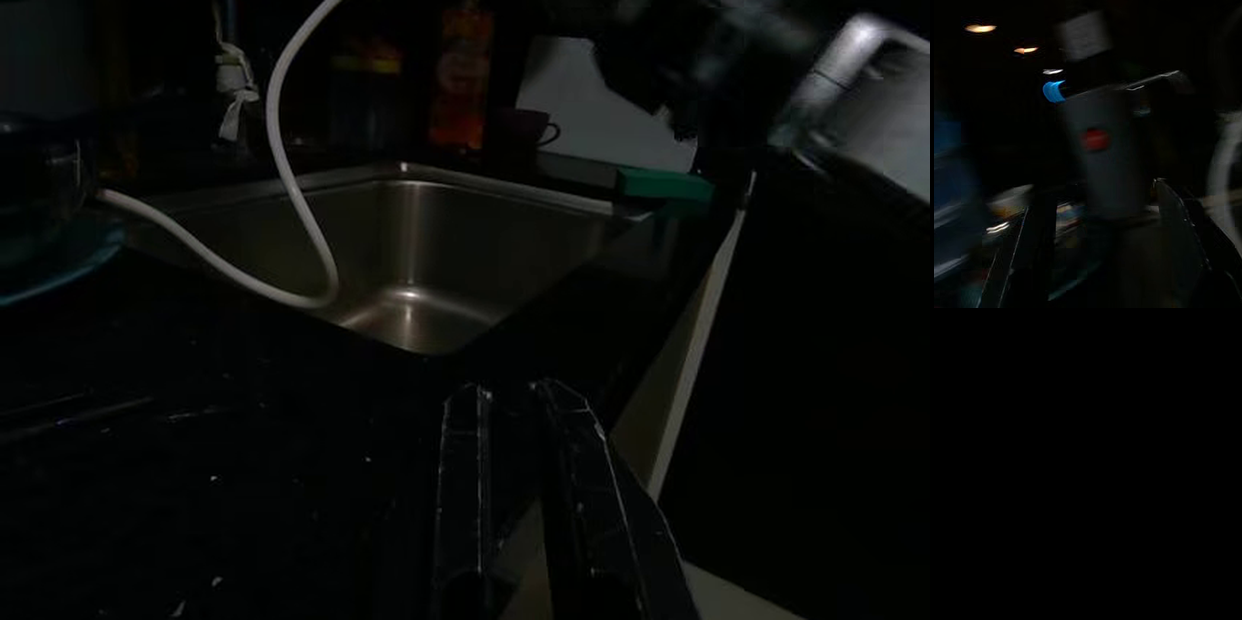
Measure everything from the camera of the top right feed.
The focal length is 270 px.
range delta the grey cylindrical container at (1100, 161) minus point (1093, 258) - 86 mm
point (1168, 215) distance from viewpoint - 92 mm
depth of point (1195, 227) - 75 mm
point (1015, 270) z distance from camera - 66 mm
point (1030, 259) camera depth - 68 mm
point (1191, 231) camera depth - 76 mm
